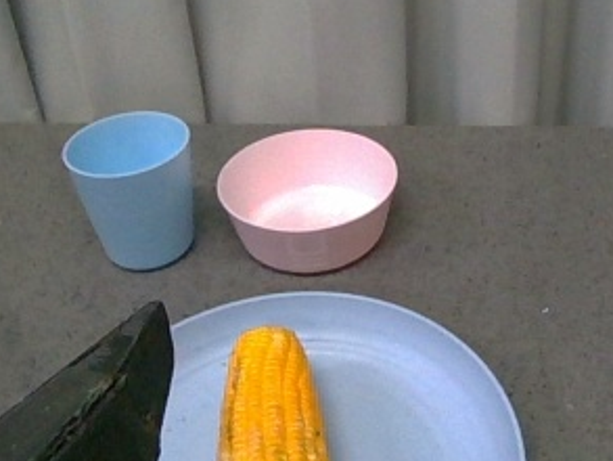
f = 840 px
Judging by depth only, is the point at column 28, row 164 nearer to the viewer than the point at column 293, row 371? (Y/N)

N.

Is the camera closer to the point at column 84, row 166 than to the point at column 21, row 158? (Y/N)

Y.

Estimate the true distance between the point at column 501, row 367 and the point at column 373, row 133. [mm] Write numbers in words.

Two hundred eighty-two millimetres.

